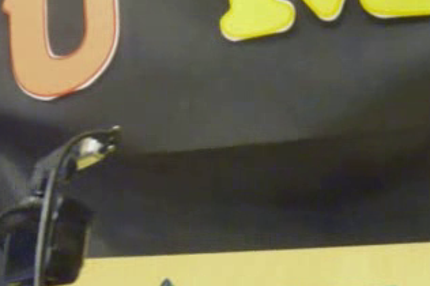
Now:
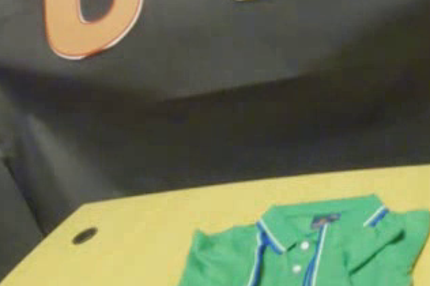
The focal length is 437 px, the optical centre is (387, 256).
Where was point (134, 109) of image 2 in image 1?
[113, 160]
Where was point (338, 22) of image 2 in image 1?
[354, 76]
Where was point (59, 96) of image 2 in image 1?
[29, 137]
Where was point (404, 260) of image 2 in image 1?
out of view
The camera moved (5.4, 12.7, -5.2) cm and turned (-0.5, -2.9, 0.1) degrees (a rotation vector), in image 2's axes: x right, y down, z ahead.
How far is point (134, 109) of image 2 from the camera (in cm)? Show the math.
In image 1: (113, 160)
Lens distortion: too large to triangulate
Depth ≈ 67.3 cm
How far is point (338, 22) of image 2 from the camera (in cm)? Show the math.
In image 1: (354, 76)
Lens distortion: too large to triangulate
Depth ≈ 54.8 cm
